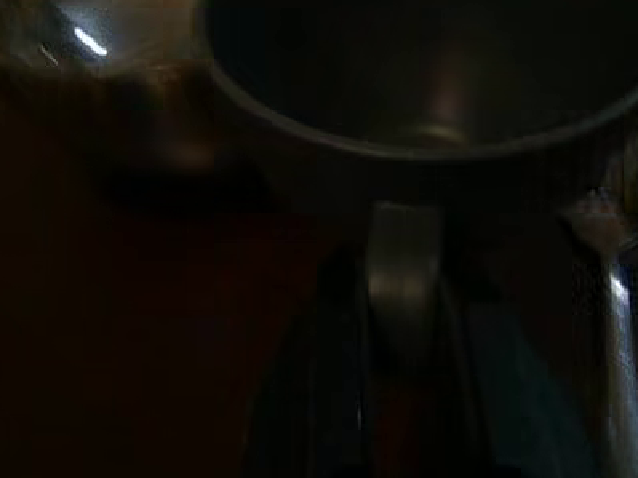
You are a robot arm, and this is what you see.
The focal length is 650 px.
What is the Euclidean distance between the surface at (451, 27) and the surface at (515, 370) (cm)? 9.9
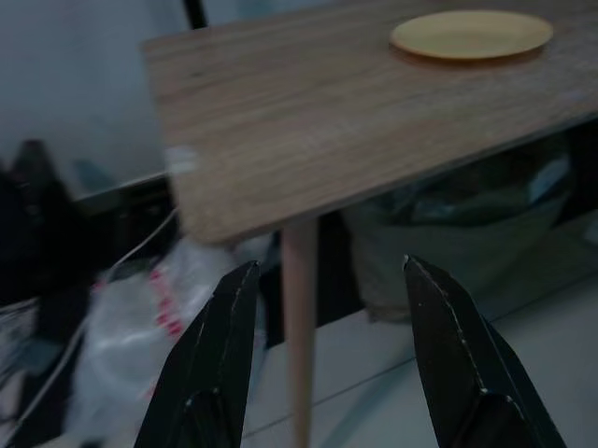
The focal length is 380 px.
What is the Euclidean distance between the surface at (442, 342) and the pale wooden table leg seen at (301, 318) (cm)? 37.4
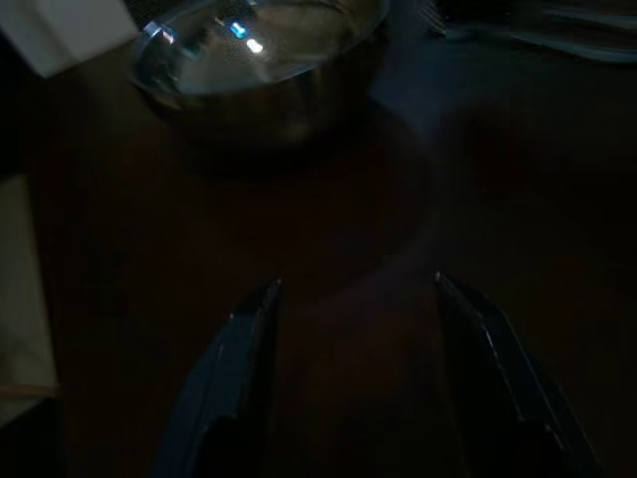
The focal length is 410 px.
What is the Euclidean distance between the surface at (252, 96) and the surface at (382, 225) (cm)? 9.3
